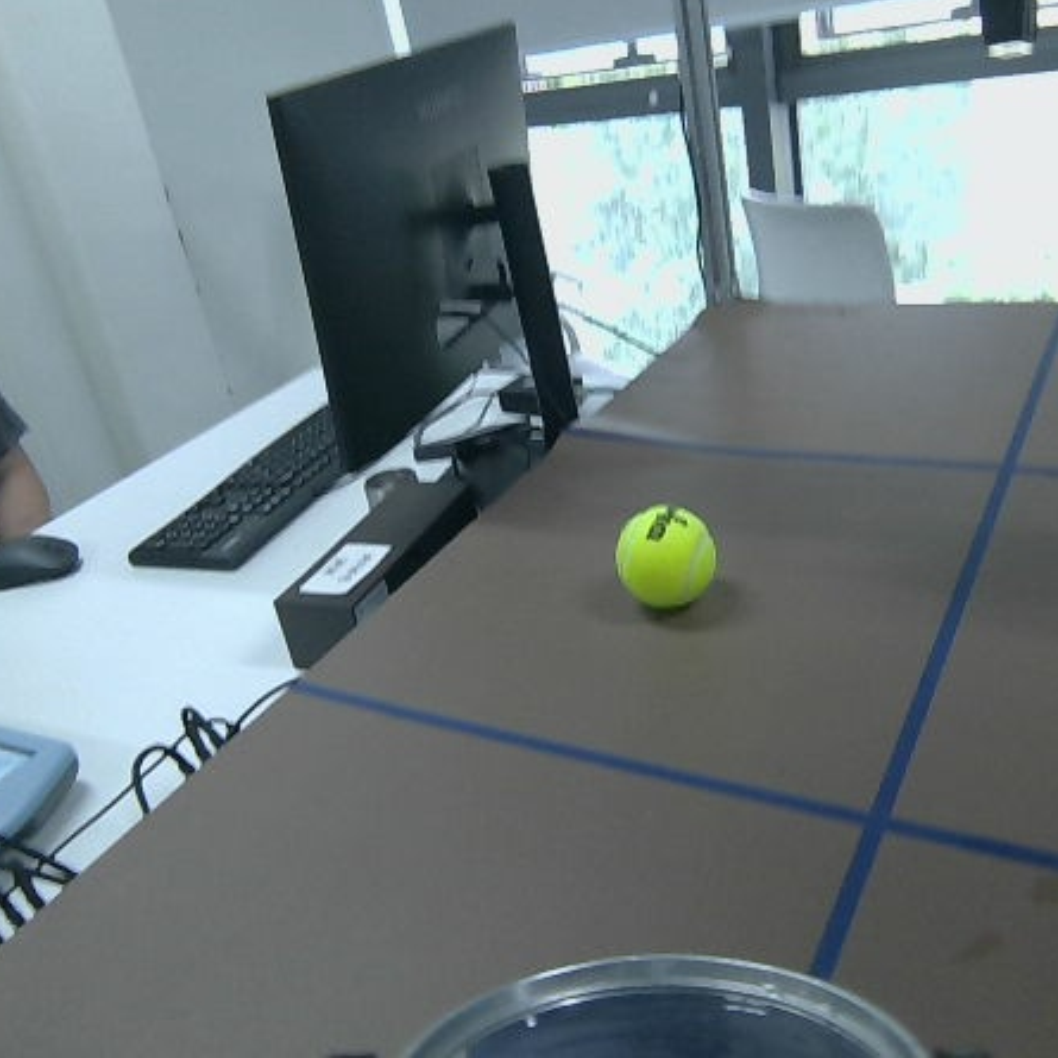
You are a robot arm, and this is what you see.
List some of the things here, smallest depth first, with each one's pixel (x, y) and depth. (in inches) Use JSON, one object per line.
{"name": "yellow-green tennis ball", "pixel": [664, 555], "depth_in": 28.7}
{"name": "black box", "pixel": [412, 521], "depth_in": 40.4}
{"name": "black computer monitor", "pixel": [417, 274], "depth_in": 41.6}
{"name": "black keyboard", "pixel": [267, 493], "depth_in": 50.3}
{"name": "white chair", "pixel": [804, 253], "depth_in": 78.5}

